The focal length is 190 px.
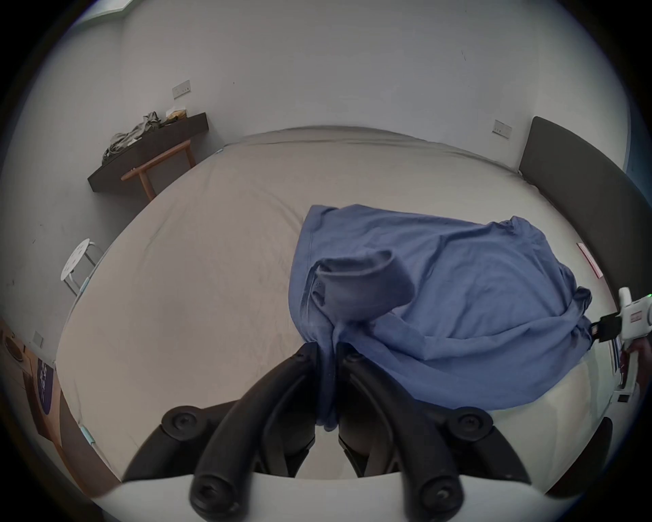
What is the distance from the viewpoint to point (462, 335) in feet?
0.633

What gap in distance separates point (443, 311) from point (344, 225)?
0.697 feet

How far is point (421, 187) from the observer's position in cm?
46.1

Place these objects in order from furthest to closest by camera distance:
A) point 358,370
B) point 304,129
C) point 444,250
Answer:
point 304,129
point 444,250
point 358,370

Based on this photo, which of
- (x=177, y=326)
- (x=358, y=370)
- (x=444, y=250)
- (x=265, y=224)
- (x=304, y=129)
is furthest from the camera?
(x=304, y=129)

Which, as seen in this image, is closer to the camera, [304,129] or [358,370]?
[358,370]

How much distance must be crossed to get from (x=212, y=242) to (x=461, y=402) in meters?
0.440

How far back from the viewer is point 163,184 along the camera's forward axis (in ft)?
3.700

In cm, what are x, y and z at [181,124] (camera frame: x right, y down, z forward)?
(-86.6, -81.9, 73.8)

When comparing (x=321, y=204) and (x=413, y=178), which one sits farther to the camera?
(x=413, y=178)

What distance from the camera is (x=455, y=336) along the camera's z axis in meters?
0.191

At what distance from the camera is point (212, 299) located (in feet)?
0.788

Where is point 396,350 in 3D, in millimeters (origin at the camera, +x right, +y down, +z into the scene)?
(72, 91, 178)

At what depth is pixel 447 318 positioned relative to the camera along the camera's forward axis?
21.0 cm

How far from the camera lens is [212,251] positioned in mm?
305

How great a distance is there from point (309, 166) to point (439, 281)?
19.28 inches

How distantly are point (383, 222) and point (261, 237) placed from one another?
0.726ft

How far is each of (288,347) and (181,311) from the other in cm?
17.3

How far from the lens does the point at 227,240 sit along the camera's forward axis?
32.2cm

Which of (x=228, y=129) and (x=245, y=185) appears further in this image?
(x=228, y=129)

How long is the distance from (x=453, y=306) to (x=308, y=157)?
620 millimetres

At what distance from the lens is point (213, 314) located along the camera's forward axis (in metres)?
0.225

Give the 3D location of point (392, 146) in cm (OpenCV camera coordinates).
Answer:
(29.8, -52.5, 74.4)
